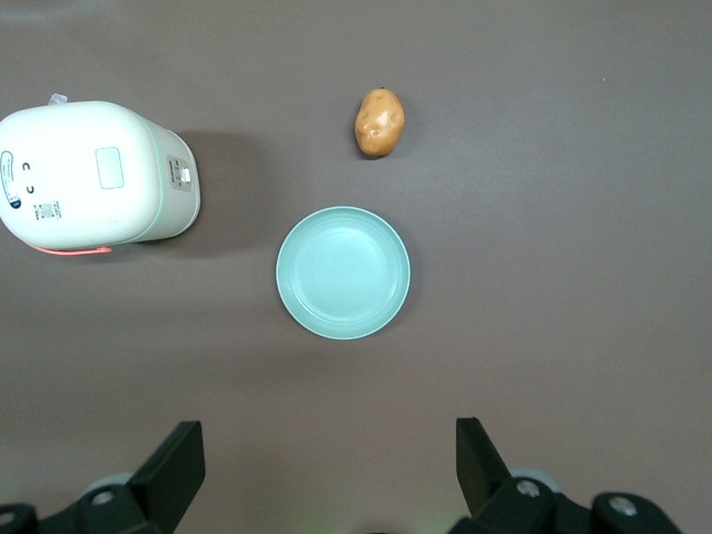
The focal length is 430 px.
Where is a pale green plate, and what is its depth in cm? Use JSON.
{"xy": [342, 260], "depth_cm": 64.6}
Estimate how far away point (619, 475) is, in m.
0.68
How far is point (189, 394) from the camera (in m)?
0.68
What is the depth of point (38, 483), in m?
0.70
